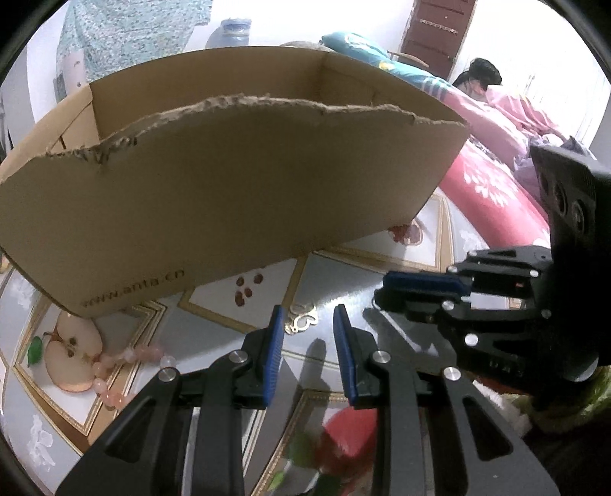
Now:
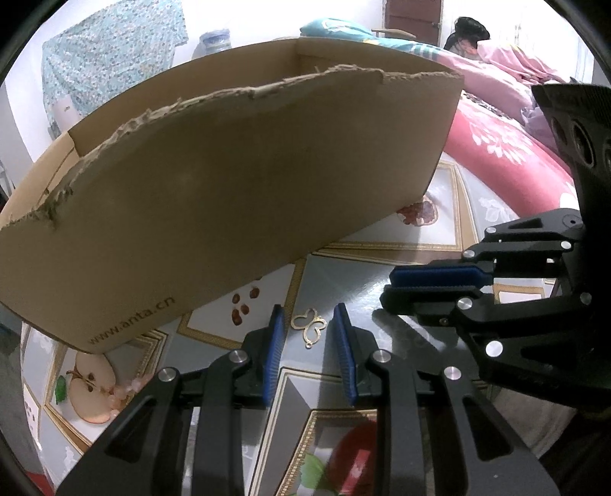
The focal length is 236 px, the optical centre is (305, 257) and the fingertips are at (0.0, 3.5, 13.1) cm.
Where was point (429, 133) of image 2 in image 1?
[432, 169]
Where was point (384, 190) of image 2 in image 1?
[384, 209]
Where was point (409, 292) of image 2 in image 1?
[403, 292]
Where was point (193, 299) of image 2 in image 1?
[200, 275]
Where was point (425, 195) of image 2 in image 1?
[414, 220]
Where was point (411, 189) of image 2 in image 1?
[405, 212]
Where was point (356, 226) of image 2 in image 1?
[354, 235]
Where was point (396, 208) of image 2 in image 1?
[388, 226]
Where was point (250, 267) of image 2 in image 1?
[258, 255]
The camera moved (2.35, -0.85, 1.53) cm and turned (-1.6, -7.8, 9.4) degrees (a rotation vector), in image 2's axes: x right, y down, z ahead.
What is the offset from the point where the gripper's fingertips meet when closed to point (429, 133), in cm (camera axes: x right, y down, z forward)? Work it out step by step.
In image 1: (432, 169)
Lens distortion: too large to triangulate
Depth ≈ 11.7 cm
Right of the camera ≈ 7.7 cm
Down from the camera ≈ -7.7 cm
Offset = (right, down, depth) − fingertips = (7.7, -7.7, 11.7) − (0.0, 3.5, 13.1) = (7.7, -11.2, -1.4) cm
Between the fingers? no
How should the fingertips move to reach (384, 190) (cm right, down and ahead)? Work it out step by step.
In image 1: (384, 209)
Lens distortion: small
Corrected for the turn = (384, 209) rotated by (1.6, 7.8, -9.4) degrees = (412, 183)
Disparity in x = 412 − 384 = 28 px
Pixels from centre = 412 − 305 = 107 px
Depth = (focal length × move right − pixels from centre × move ahead) ÷ disparity = (236 × 2.35 − 107 × 1.53) ÷ 28 = (554.6 − 163.71) ÷ 28 = 390.89 ÷ 28 = 14.0 cm
Right of the camera ≈ 5.0 cm
Down from the camera ≈ -4.3 cm
Offset = (right, down, depth) − fingertips = (5.0, -4.3, 14.0) − (0.0, 3.5, 13.1) = (5.0, -7.8, 0.9) cm
Between the fingers? no
